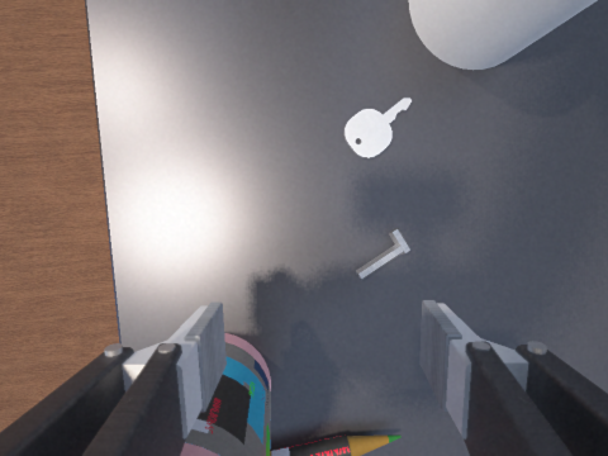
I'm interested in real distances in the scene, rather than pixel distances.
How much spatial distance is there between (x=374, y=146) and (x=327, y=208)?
47 millimetres

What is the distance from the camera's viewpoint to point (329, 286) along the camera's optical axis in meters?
0.230

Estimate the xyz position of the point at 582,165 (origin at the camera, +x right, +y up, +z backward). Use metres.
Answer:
(0.182, 0.041, -0.239)

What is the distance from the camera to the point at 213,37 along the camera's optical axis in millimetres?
218

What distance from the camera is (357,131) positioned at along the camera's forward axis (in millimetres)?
224

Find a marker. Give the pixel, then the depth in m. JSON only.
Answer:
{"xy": [338, 446], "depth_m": 0.222}

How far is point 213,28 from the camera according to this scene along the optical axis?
21.8cm

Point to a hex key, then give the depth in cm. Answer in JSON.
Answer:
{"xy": [386, 255], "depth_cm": 22.5}

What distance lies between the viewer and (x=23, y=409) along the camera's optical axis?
35.52 inches

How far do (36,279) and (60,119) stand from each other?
378 mm

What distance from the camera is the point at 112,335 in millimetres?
910

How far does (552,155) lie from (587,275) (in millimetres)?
83

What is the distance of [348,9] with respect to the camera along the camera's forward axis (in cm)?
22.4

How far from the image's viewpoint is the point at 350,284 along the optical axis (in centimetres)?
23.1

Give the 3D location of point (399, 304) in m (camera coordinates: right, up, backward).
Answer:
(0.061, -0.048, -0.234)

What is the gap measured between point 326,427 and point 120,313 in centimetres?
14.3
